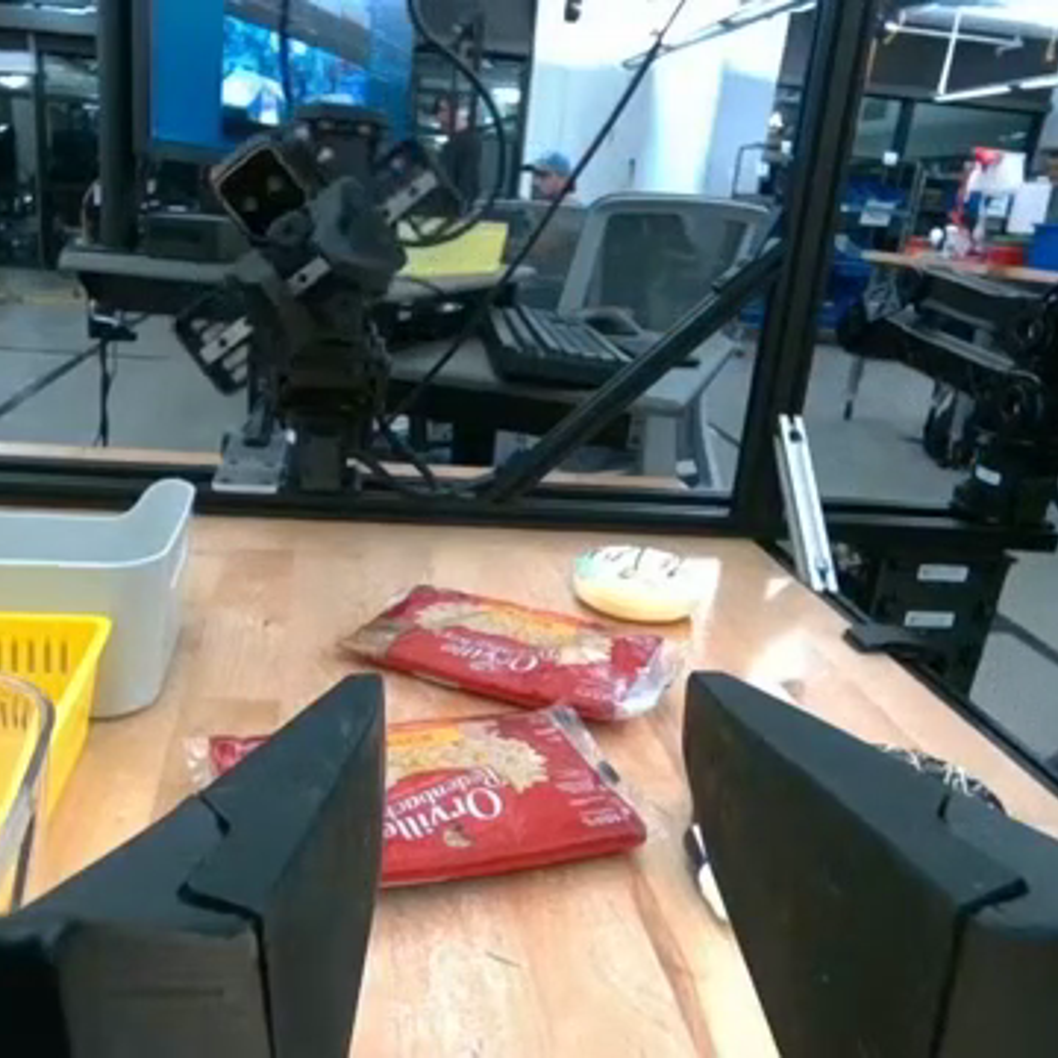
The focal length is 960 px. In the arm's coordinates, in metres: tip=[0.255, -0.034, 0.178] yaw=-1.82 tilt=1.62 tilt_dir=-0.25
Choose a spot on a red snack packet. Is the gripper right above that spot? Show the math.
Red snack packet: at (524, 656)
Where the gripper would land: below the picture
Error right in the picture ≈ 0.045 m
Error up in the picture ≈ 0.371 m
Picture right, in the arm's axes = (cos(yaw), sin(yaw)) = (cos(-1.82), sin(-1.82)) = (-0.247, -0.969)
Picture up, in the arm's axes = (-sin(yaw), cos(yaw)) = (0.969, -0.247)
Move = error right * picture right + error up * picture up = 0.045 * (-0.247, -0.969) + 0.371 * (0.969, -0.247) = (0.348, -0.135) m
New position = tip + move = (0.255, -0.034) + (0.348, -0.135) = (0.603, -0.169) m
Distance to move = sqrt(0.348^2 + (-0.135)^2) = 0.373 m
Lined up (within 0.02 m)? 0.373 >= 0.02, so no
